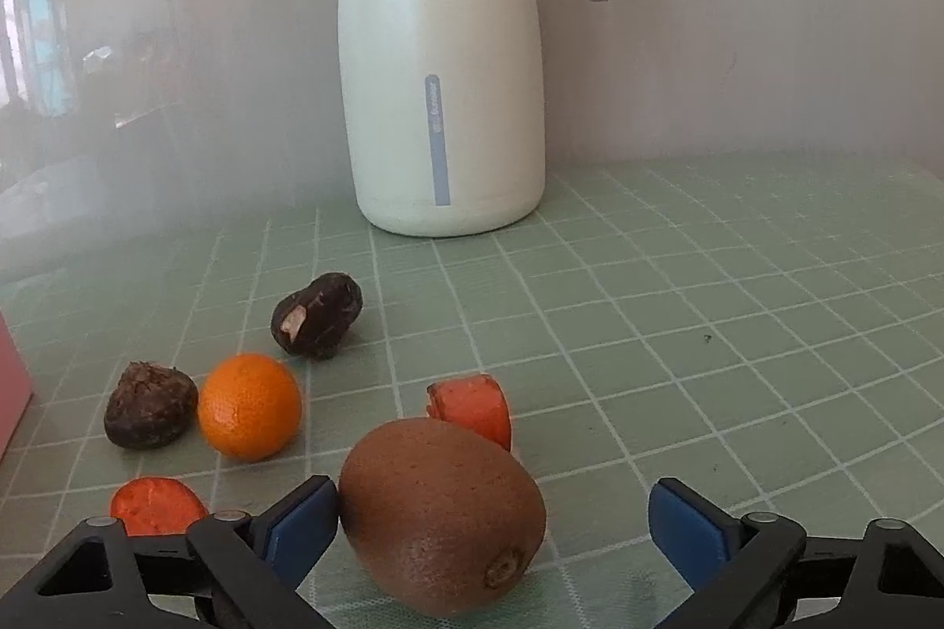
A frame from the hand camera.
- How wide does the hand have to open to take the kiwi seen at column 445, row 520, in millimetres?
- About 52 mm.
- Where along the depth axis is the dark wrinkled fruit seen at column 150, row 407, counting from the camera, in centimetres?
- About 19.0 cm.
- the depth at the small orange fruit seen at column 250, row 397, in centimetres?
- About 18.1 cm.
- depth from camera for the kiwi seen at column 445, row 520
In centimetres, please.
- About 12.7 cm.
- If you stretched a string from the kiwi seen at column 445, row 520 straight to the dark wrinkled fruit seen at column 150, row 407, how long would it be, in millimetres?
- About 134 mm.
